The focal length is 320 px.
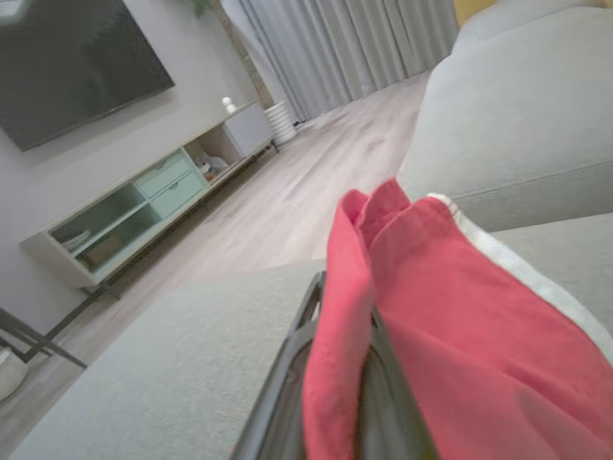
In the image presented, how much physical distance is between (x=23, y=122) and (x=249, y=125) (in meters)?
1.427

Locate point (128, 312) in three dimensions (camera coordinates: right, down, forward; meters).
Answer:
(-0.864, 0.405, 1.575)

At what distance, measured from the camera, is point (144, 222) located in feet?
6.969

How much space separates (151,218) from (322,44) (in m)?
2.450

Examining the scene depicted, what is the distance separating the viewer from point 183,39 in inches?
109.48

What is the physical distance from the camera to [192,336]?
1.199 ft

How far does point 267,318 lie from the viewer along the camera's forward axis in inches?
12.65

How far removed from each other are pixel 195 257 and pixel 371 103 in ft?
6.989

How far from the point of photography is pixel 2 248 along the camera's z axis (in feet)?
5.594

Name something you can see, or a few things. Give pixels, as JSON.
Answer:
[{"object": "garment", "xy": [469, 331]}]

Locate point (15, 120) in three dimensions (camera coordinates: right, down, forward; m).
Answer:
(-1.529, -0.575, 1.774)

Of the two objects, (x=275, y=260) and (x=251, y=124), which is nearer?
(x=275, y=260)

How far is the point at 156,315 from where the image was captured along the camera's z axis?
0.485 m

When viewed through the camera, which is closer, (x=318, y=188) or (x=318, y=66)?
(x=318, y=188)

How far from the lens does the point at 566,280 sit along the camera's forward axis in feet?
0.623

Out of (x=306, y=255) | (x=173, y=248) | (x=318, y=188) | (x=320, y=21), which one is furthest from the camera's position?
(x=320, y=21)

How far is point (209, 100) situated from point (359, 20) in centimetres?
158.0

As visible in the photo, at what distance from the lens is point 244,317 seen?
34.6 centimetres
